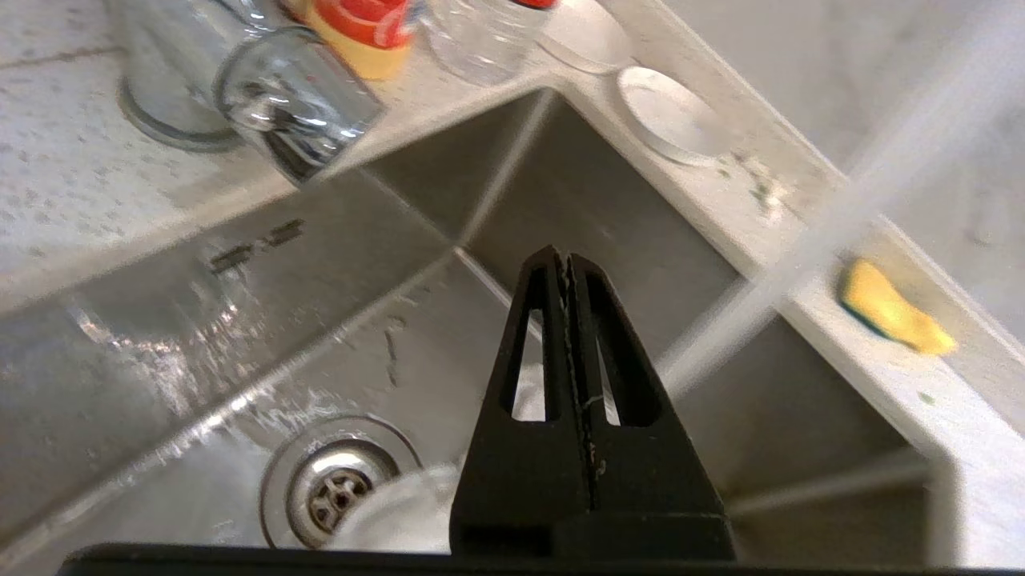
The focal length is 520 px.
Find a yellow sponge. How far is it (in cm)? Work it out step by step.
Pixel: (894, 307)
Edges: (842, 270), (936, 357)
Apparent size = √((936 - 842)² + (357 - 270)²) = 128 px
Actual size ≈ 10.2 cm
Distance from the camera = focal length × actual size / apparent size = 520 × 10.2 / 128 = 41.4 cm
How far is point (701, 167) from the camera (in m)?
0.42
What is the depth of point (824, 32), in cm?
40.0
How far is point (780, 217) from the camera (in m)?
0.43
